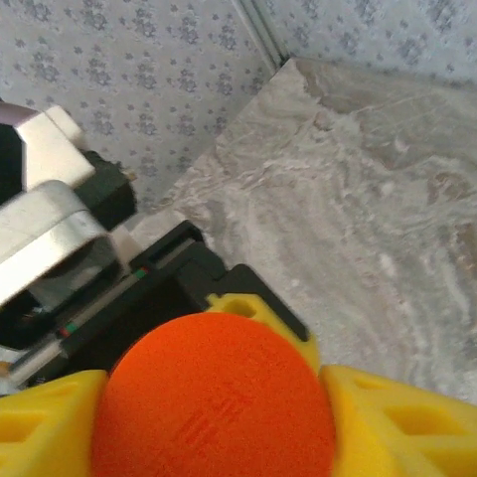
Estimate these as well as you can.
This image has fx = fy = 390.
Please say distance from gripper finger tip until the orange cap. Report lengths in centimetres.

Approx. 1.5 cm

